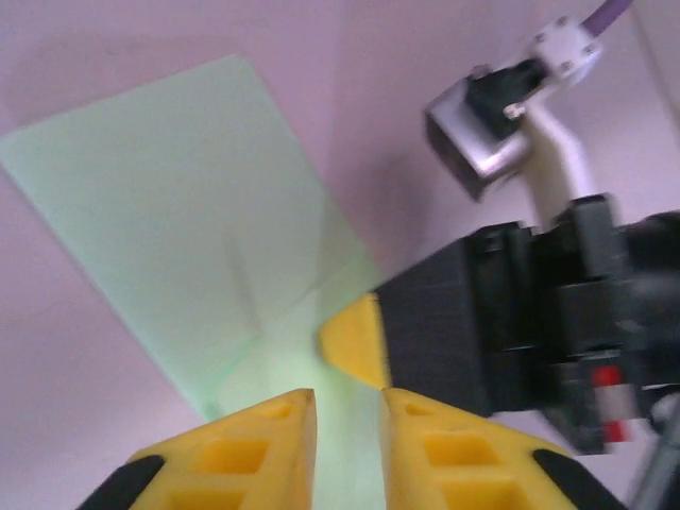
> So how far away from us is the spot at pixel (513, 330) in this picture?
13.8 cm.
> Say the depth of the spot at pixel (621, 300).
10.8 cm.
> Checking: how far is the spot at pixel (494, 429) from my camera right now?
7.0 cm.
> Along the viewing direction, how far away is the spot at pixel (462, 343)?
13.5 cm.
> Are the camera and the spot at pixel (142, 350) separated by more than 29 cm?
No.
> Please report the distance between the lens and the spot at pixel (54, 375).
12.5 cm.
> Find the distance between the spot at pixel (83, 221) and the camera.
13.6 cm.
